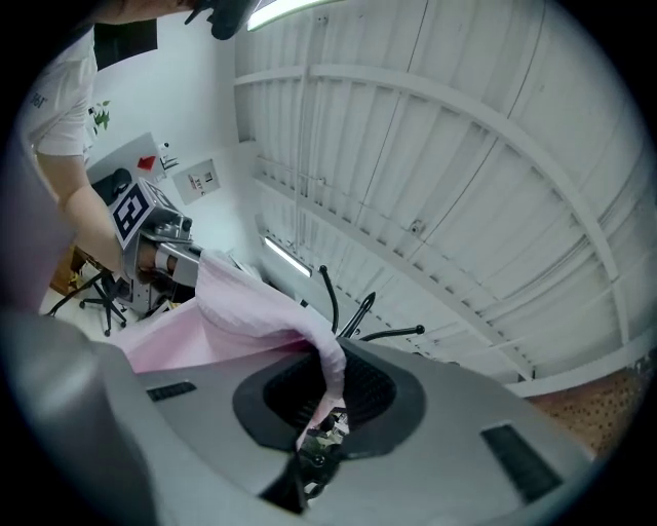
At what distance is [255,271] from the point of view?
3.825 metres

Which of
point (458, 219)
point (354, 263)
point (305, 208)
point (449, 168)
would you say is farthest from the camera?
point (354, 263)

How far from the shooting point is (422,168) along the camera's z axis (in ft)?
3.272

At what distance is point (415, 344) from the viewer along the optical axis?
2.475 metres

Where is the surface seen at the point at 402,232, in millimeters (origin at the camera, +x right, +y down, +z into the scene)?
(738, -283, 1462)

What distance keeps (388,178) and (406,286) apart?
131.0 centimetres

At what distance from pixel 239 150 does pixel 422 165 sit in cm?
236.2

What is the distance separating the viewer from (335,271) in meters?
2.716

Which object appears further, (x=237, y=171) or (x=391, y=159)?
(x=237, y=171)

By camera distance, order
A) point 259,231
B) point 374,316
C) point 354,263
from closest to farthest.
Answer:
point 354,263 → point 374,316 → point 259,231

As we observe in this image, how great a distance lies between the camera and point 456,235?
111.6cm

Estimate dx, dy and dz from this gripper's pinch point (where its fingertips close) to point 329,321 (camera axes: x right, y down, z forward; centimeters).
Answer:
(-0.6, 134.7, 335.5)

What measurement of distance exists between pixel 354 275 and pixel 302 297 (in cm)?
170.8

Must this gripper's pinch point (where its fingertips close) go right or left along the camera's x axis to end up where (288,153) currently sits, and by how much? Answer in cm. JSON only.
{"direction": "left", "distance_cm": 51.2}

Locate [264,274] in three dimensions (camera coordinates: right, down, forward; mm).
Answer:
(-1951, 419, 4425)

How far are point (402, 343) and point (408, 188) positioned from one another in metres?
2.679

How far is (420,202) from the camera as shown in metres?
1.175

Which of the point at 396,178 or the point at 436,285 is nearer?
the point at 396,178

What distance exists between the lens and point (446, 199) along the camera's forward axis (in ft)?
3.337

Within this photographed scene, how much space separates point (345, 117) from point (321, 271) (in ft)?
4.825

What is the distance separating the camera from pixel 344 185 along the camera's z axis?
1.560 meters

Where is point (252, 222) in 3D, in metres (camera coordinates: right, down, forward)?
(-1.628, -0.807, 3.009)

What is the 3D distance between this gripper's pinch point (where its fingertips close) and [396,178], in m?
1.438

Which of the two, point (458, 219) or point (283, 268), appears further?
point (283, 268)

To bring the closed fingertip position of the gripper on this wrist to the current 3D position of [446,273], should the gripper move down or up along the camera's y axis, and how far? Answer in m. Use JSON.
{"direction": "down", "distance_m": 0.081}

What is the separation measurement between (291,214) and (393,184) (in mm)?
1775

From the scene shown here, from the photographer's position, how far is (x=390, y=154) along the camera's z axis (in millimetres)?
1081
